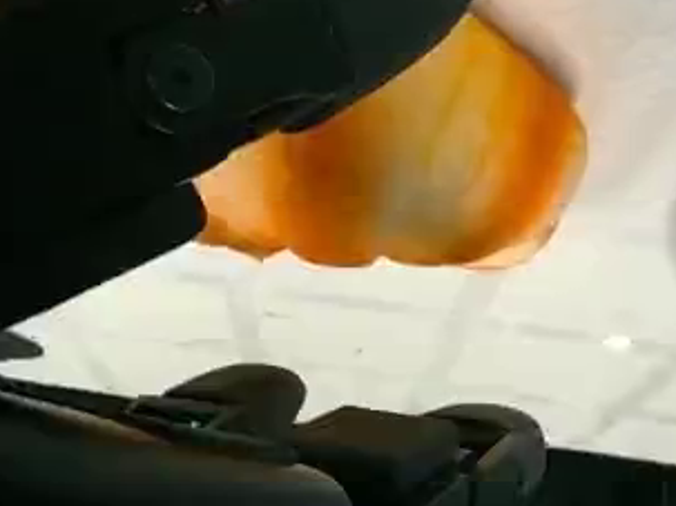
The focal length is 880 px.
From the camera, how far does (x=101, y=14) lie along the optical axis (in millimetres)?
77

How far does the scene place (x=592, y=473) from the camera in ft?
2.60

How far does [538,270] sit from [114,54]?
0.22m

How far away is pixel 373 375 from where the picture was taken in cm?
41.2

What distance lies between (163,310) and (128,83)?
0.31 meters

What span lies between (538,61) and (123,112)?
0.13 metres

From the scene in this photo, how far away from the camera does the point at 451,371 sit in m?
0.39

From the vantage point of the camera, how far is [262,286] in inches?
13.31

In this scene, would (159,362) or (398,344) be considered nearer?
(398,344)

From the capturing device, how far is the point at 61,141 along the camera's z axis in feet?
0.25

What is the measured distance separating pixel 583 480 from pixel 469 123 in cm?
69.8

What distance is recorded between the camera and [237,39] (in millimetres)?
84

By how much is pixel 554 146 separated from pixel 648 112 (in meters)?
0.04

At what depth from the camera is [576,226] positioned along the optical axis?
0.25 metres

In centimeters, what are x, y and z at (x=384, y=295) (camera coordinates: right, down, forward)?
(1.7, 1.6, 32.3)

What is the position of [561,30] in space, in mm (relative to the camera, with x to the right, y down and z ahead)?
(46, -46, 179)

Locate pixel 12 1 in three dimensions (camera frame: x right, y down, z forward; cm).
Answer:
(-2.7, -2.1, 7.3)

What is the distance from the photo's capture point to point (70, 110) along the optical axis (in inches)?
2.97

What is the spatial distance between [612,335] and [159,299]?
0.18 m
